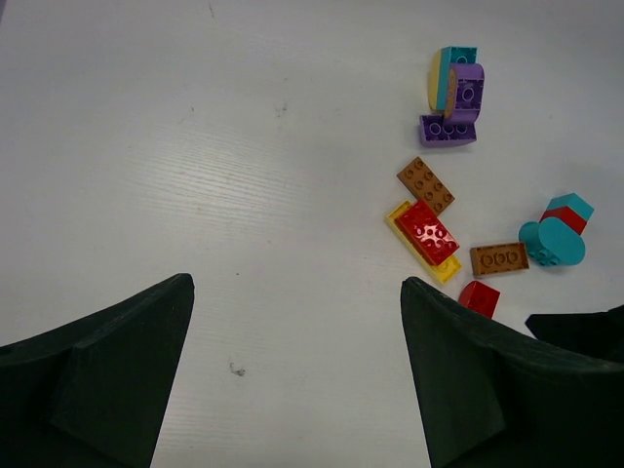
If the teal lego located at 570,200 were shoved sideways into the red lego located at 421,226, which side of the teal lego located at 570,200 would take the hit, right or left, as the camera sees it?
Left.
Of the teal lego located at 570,200 or the red lego located at 421,226, which one would someone be wrong to call the one on the right in this photo?
The red lego.
